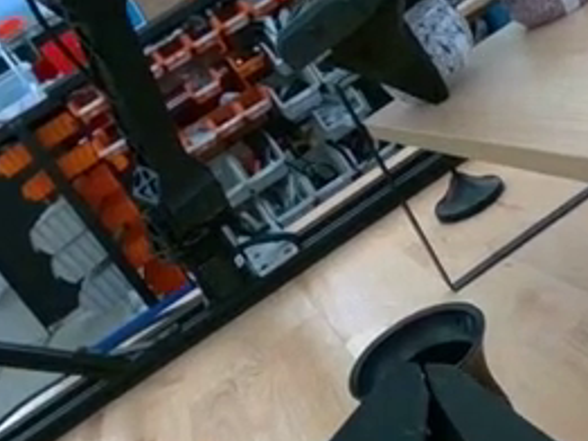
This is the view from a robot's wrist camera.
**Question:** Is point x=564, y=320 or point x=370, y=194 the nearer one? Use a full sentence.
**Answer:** Of point x=564, y=320 and point x=370, y=194, the lower depth value goes to point x=564, y=320.

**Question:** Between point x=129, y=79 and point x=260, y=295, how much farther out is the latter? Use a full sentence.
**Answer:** Point x=260, y=295 is farther from the camera than point x=129, y=79 by 128 mm.

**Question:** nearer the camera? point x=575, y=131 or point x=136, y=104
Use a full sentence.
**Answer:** Of point x=136, y=104 and point x=575, y=131, the one nearer the lens is point x=575, y=131.

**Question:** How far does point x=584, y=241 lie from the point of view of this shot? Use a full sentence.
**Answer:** The distance between the camera and point x=584, y=241 comes out to 502 mm.

